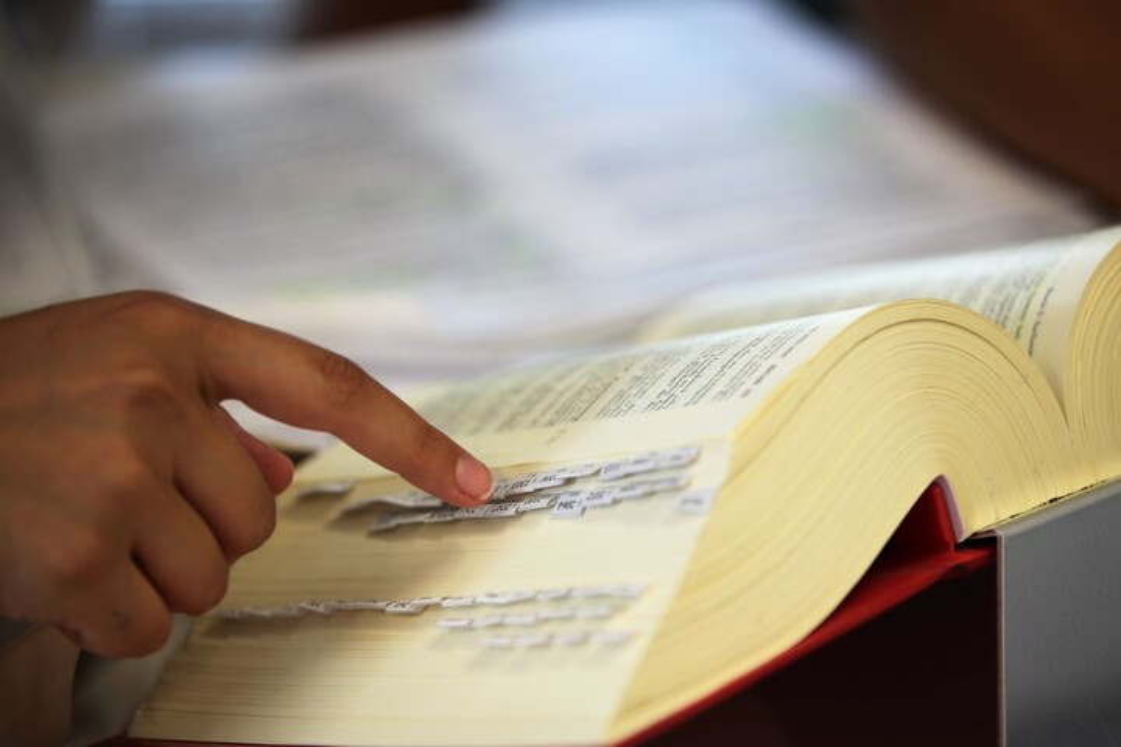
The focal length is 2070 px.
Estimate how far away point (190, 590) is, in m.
0.509
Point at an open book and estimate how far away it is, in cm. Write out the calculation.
Pixel: (660, 509)
Endpoints: (139, 727), (1120, 322)
Apparent size = sqrt((1120 - 139)^2 + (727 - 322)^2) = 1061 px
True size ≈ 27.0 cm
Distance = focal length * true size / apparent size = 2070 * 27.0 / 1061 = 52.7 cm
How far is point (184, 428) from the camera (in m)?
0.503
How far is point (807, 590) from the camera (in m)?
0.499
